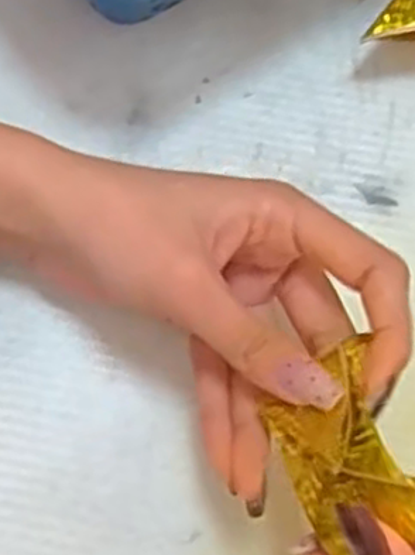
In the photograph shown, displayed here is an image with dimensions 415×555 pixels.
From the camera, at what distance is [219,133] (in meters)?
0.38

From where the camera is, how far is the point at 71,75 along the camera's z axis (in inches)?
14.99

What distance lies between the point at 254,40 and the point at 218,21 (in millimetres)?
18

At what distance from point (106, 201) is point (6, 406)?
0.313ft

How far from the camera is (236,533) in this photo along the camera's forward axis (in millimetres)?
344

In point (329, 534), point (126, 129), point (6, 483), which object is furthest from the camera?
point (126, 129)

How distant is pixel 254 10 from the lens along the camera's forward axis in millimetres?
397

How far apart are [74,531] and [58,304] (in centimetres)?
8.2

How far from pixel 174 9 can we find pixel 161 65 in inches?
1.02

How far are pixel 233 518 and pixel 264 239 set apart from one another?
10.9 centimetres

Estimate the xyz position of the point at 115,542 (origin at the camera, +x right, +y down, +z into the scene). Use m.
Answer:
(-0.033, 0.093, 0.339)

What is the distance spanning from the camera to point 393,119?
38.8 centimetres

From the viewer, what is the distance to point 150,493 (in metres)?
0.34

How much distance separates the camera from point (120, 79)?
381 millimetres

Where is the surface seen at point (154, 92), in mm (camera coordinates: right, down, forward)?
(-22, -78, 382)

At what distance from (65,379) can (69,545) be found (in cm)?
5.8

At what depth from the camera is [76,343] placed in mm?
354

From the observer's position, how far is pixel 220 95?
385mm

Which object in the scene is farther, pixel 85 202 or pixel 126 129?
pixel 126 129

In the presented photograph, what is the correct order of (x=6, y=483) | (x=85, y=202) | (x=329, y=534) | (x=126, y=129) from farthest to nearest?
(x=126, y=129) → (x=6, y=483) → (x=85, y=202) → (x=329, y=534)

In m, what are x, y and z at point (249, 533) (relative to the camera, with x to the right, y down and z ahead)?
(0.015, 0.091, 0.345)

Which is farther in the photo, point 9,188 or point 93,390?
point 93,390

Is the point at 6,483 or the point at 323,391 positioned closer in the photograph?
the point at 323,391
